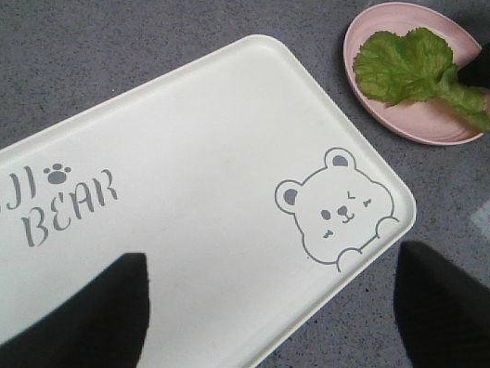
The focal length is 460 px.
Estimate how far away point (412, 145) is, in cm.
51.7
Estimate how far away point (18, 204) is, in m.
0.383
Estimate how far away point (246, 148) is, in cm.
45.9
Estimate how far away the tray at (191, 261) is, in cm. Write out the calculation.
True span ≈ 27.1 cm
Opposite edges: (68, 120), (269, 352)
Span in pixels = √((269 - 68)² + (352 - 120)²) = 307 px
Depth = focal length · true span / span in pixels = 460 · 27.1 / 307 = 40.6 cm
